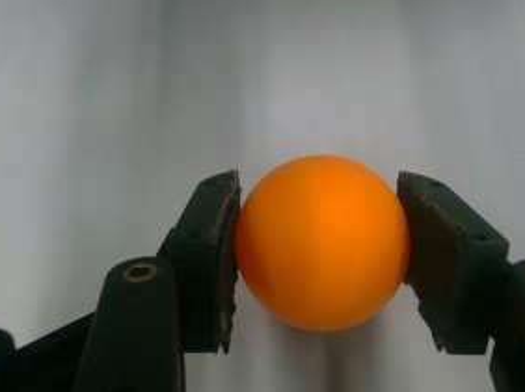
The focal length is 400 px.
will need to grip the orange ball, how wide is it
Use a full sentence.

The orange ball is approximately 3.5 centimeters in width.

